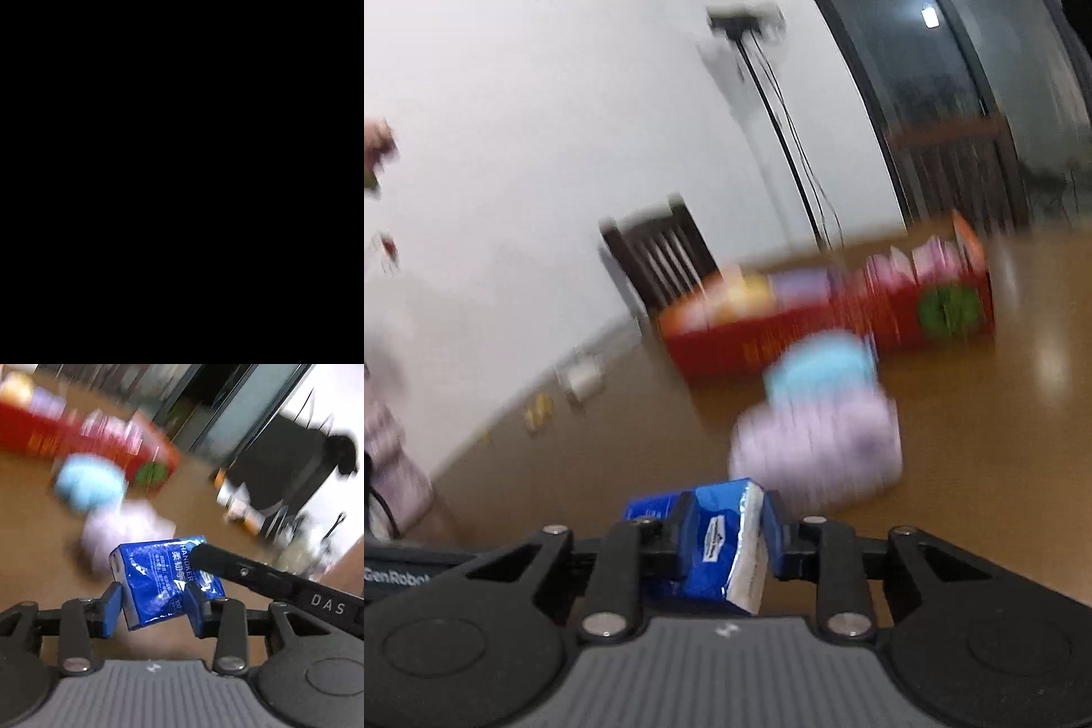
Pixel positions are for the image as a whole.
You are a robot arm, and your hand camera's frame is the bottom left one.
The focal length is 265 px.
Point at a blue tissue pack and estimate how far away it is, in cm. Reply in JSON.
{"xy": [159, 584], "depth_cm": 17.5}
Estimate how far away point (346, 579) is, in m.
0.444
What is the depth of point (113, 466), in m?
0.383
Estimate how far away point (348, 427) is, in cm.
219.7
